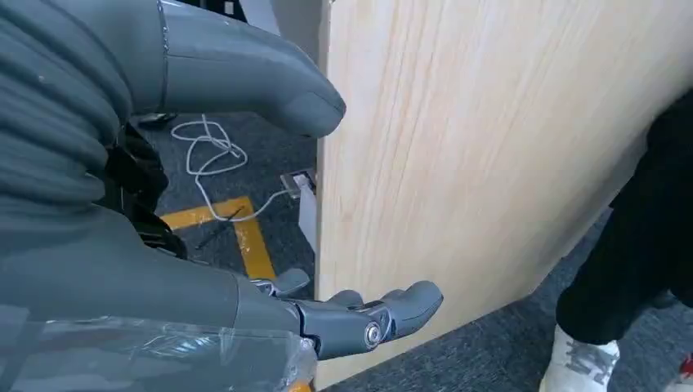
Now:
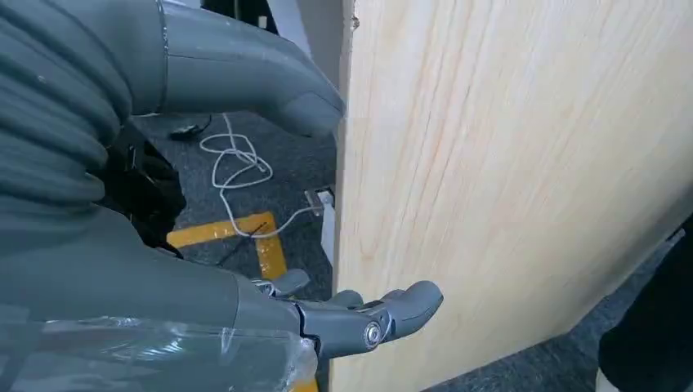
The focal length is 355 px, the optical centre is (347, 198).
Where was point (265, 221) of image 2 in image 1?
[242, 205]
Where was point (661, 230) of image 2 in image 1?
[605, 194]
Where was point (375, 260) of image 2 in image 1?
[354, 220]
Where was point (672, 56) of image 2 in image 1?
[602, 32]
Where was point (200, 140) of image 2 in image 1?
[172, 128]
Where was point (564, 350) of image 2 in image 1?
[527, 310]
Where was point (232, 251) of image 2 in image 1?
[211, 235]
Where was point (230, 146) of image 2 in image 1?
[204, 133]
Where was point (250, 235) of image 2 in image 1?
[228, 219]
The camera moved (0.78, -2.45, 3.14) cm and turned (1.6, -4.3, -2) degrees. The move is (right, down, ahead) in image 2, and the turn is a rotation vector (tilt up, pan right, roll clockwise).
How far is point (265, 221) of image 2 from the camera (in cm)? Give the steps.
In image 1: (242, 205)
Lens distortion: small
Corrected for the turn = (242, 205) rotated by (-1.6, 4.3, 2) degrees = (270, 212)
Shift in y = 212 - 221 = -9 px, too small to triangulate
Depth by eye ≈ 95.7 cm
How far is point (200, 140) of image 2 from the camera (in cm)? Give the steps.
In image 1: (172, 128)
Lens distortion: small
Corrected for the turn = (172, 128) rotated by (-1.6, 4.3, 2) degrees = (207, 135)
Shift in x = 207 - 200 = 7 px, too small to triangulate
Depth by eye ≈ 118.6 cm
